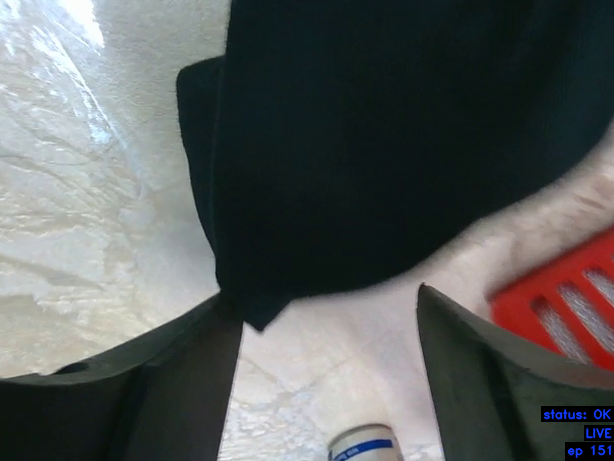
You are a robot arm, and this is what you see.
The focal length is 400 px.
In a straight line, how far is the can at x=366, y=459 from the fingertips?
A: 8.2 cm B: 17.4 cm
B
